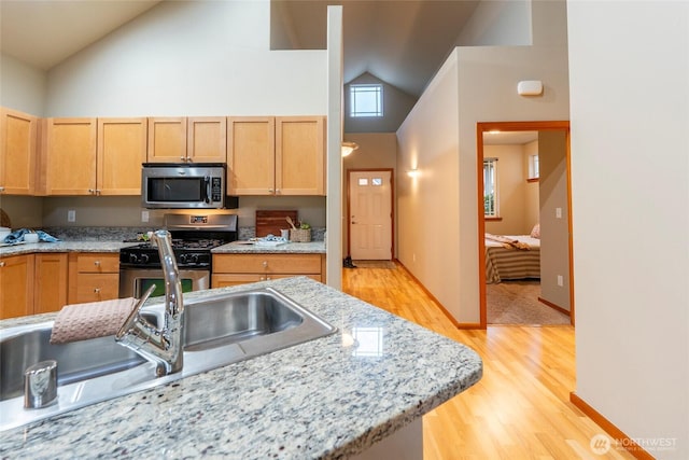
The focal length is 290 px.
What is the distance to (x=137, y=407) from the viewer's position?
0.47 meters

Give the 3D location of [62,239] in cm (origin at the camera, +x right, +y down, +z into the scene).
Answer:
(-285, 10, 295)

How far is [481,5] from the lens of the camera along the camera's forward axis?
4.05m

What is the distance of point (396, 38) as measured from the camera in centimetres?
534

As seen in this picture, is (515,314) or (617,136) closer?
(617,136)

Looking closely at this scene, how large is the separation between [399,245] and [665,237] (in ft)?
16.7

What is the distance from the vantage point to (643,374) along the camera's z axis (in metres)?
1.31

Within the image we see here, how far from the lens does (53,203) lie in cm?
300

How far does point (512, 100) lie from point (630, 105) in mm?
1586

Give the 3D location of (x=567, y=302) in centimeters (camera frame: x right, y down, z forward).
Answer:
(243, 79, 317)

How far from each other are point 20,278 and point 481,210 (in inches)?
155

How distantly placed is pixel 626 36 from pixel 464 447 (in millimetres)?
2124

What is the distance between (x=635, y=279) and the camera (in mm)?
1334

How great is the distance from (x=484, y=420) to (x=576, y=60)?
6.92 ft

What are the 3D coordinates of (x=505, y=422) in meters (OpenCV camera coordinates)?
(0.89, 1.06, 1.60)

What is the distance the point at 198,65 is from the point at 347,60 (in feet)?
13.5

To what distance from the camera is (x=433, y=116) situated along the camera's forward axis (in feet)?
11.9

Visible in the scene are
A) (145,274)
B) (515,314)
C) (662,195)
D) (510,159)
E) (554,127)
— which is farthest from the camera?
(510,159)

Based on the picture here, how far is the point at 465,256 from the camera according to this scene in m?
2.80

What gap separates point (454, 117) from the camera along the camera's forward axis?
2887 mm

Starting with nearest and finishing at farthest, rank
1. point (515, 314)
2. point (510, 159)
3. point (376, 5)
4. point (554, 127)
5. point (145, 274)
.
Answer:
point (145, 274)
point (554, 127)
point (515, 314)
point (376, 5)
point (510, 159)

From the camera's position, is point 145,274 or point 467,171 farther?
point 467,171

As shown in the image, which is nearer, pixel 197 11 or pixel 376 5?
pixel 197 11
